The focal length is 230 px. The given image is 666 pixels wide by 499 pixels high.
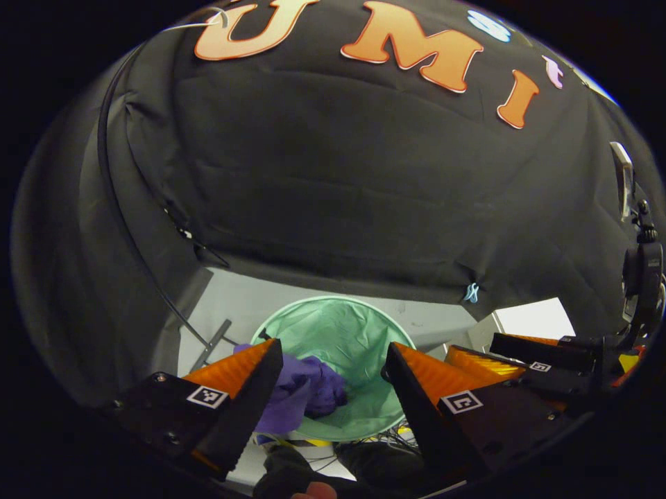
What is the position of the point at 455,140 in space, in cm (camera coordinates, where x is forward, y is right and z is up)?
(49.7, 35.0, 36.2)

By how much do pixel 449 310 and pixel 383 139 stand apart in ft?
3.354

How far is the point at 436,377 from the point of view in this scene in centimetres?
9.0

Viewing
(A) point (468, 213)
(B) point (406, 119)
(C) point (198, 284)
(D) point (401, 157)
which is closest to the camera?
(B) point (406, 119)

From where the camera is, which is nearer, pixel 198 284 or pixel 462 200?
pixel 462 200

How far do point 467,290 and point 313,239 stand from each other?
2.816 feet

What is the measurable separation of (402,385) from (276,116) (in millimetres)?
651

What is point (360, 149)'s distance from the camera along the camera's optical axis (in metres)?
0.553

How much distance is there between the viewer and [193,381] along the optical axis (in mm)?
75

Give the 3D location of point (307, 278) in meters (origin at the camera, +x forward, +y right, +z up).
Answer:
(1.012, -0.118, -0.155)

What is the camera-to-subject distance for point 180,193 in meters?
0.666

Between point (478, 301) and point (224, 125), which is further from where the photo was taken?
point (478, 301)

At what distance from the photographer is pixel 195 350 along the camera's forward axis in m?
0.691

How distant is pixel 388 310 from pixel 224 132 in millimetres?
1058

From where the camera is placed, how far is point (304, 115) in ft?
1.570

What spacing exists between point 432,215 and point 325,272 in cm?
53.7

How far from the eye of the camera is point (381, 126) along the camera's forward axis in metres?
0.494

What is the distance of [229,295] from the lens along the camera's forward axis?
92.9cm

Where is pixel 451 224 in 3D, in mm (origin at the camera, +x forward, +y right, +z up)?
(729, 437, 108)

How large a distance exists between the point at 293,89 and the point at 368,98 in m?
0.191

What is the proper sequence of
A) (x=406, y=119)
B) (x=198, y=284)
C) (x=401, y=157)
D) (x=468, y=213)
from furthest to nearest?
(x=198, y=284) > (x=468, y=213) > (x=401, y=157) > (x=406, y=119)

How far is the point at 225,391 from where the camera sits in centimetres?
7.3

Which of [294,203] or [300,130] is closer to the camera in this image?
[300,130]
